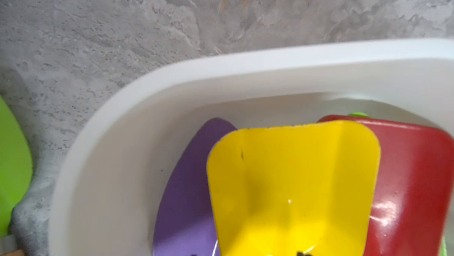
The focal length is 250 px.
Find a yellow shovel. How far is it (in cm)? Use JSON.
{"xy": [290, 179], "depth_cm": 11.4}
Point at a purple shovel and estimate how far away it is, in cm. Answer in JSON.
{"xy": [184, 232], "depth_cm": 11.8}
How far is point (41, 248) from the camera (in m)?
0.14
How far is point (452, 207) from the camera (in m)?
0.12
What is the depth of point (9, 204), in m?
0.13
